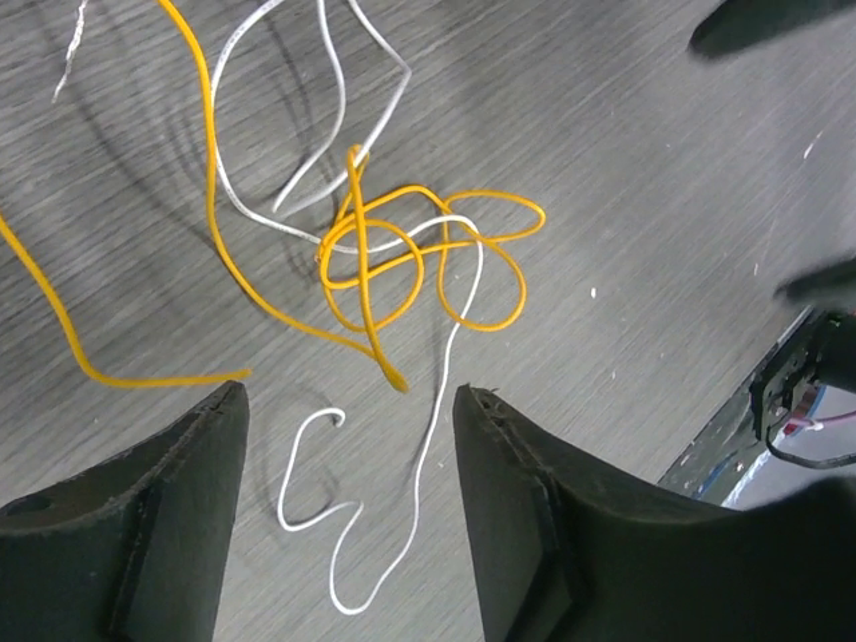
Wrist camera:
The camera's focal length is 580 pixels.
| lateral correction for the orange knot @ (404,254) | right |
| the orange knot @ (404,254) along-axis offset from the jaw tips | 70mm |
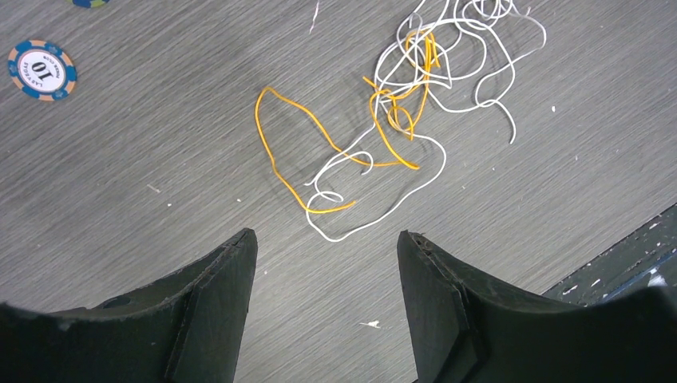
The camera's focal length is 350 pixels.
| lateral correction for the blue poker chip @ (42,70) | left |
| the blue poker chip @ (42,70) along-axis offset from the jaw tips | 138mm |
